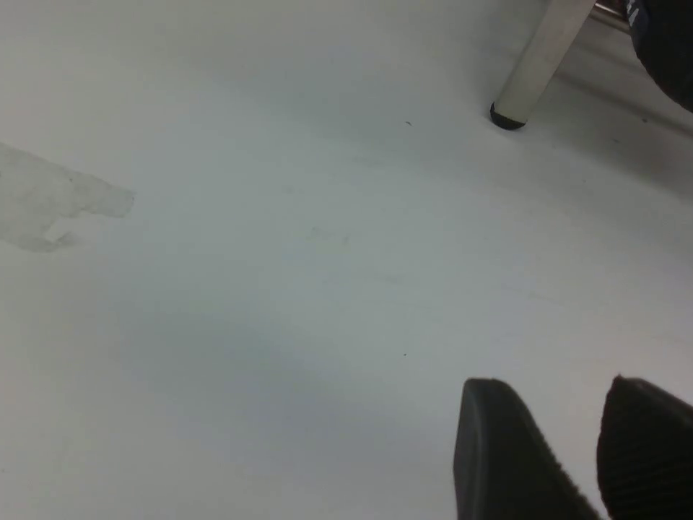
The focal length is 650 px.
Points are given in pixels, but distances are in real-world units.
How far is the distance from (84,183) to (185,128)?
2.49 inches

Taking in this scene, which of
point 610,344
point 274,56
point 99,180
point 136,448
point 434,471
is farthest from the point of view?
point 274,56

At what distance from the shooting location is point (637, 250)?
364mm

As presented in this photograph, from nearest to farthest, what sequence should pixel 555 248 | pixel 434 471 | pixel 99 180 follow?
pixel 434 471
pixel 99 180
pixel 555 248

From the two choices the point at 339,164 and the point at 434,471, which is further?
the point at 339,164

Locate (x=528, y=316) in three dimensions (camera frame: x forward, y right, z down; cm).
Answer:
(30.3, 8.3, 2.6)

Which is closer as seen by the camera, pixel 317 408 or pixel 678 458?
pixel 678 458

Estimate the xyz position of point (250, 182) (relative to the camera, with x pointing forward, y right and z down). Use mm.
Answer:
(303, -45, -36)

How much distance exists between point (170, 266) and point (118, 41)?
0.157 meters

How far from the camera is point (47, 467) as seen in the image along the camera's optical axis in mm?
193

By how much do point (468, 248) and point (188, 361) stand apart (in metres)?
0.153

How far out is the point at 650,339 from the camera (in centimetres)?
31.8

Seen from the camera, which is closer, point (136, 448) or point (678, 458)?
point (678, 458)

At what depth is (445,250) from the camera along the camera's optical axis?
0.315 m

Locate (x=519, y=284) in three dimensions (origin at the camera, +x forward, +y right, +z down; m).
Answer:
(0.315, 0.082, 0.012)

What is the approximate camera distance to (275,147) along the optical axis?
0.326 metres

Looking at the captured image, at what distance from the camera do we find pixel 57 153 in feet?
0.910

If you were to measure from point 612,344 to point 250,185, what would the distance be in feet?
0.598

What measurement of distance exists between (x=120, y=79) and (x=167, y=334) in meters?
0.155

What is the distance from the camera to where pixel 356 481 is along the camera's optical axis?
0.222 meters

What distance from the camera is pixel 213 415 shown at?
0.724 ft

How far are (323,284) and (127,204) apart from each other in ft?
0.293

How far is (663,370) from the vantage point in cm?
30.8
